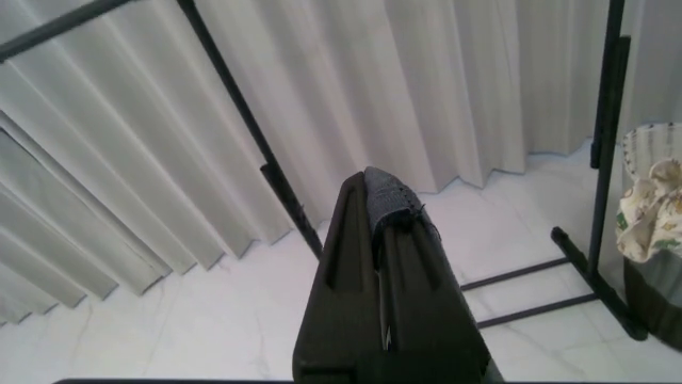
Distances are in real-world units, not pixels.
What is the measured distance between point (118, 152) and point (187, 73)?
0.46 meters

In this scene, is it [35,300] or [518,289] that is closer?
[518,289]

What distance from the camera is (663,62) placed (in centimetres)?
127.9

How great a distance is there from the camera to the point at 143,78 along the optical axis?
1.24 m

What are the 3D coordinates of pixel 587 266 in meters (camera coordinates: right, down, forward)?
(0.739, 0.214, 1.033)

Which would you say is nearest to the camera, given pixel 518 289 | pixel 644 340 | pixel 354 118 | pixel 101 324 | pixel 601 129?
pixel 601 129

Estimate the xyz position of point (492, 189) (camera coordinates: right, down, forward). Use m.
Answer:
(0.660, -0.023, 1.504)

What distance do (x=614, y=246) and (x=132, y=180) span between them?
5.922ft

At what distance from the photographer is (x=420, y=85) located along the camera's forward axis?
4.275 ft

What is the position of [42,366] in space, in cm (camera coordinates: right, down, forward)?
(-144.1, 82.7, 165.5)

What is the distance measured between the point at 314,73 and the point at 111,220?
45.89 inches

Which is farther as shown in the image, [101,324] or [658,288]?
[101,324]

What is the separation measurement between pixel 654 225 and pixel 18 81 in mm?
1880

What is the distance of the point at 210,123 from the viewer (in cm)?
136.5

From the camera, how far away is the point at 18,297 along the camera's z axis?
188.3cm

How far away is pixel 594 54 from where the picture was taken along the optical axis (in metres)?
1.26

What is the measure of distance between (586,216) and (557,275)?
29.4cm

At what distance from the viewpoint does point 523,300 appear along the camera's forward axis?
1.10 meters

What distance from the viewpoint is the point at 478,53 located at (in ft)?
4.04

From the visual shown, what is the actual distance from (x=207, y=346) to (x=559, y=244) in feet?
4.53

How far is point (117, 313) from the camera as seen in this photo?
5.742 ft

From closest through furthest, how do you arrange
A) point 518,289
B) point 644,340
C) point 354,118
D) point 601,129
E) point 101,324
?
point 601,129 < point 644,340 < point 518,289 < point 354,118 < point 101,324

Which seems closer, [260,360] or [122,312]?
[260,360]
